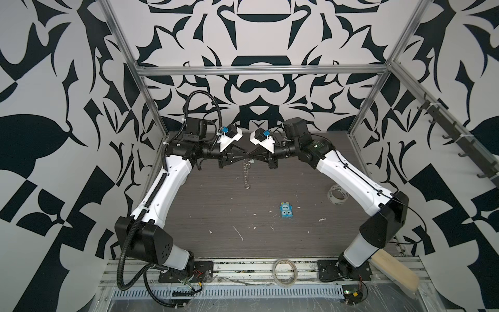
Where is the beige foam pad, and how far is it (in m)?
(409, 280), 0.713 m
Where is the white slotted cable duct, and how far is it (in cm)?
(210, 291), 71.6 cm
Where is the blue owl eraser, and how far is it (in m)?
(286, 209), 0.899 m
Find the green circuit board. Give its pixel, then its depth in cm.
(353, 294), 71.7 cm
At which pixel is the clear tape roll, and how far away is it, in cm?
(295, 266), 76.2 cm
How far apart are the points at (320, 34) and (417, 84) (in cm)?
43.7
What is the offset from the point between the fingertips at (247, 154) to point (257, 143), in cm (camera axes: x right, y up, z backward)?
3.5, 3.3, 8.0
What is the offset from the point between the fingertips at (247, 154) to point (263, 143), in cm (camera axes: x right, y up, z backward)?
5.2, 3.4, 8.2
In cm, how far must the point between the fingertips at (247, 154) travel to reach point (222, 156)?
11.5
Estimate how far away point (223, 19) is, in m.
0.790
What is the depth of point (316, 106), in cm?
114.2
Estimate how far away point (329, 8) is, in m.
0.768
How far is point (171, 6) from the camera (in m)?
0.754
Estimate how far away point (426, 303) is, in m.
0.698
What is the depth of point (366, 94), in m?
1.064
